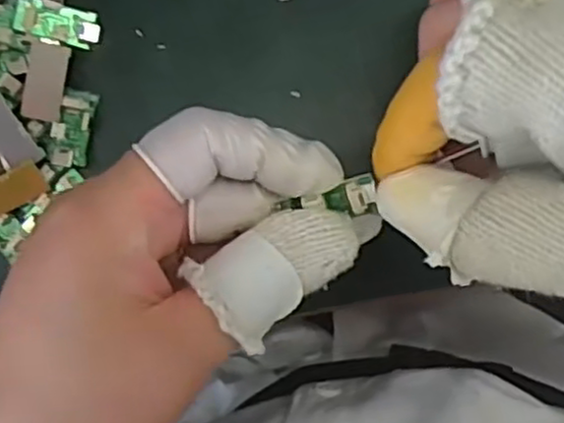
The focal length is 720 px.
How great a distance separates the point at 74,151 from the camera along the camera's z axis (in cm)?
28.4

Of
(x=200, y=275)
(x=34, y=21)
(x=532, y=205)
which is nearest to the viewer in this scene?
(x=532, y=205)

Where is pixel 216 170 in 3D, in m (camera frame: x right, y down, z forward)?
(-0.019, -0.012, 0.203)

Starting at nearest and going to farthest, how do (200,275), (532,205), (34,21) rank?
1. (532,205)
2. (200,275)
3. (34,21)

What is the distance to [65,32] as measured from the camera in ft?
0.93

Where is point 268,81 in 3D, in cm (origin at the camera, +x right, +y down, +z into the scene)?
(-0.6, -5.1, 28.4)

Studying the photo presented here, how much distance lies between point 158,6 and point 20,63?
0.195 feet

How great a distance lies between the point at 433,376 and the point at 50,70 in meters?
0.19

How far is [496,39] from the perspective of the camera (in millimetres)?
170

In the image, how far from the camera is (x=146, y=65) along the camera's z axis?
11.31 inches

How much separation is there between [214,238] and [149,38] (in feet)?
0.36

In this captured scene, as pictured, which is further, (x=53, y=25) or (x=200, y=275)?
(x=53, y=25)

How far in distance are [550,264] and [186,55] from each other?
16.8 centimetres

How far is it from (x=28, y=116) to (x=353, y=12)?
0.440 feet

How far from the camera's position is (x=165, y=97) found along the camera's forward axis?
0.29 metres

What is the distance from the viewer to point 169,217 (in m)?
0.20

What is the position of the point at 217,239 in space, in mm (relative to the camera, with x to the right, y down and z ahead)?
(-20, 9, 219)

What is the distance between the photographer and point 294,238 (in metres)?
0.21

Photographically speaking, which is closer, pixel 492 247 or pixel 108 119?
pixel 492 247

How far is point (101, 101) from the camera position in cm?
28.8

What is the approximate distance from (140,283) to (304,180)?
55mm

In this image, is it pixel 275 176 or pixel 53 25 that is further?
pixel 53 25

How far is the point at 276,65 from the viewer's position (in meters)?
0.28
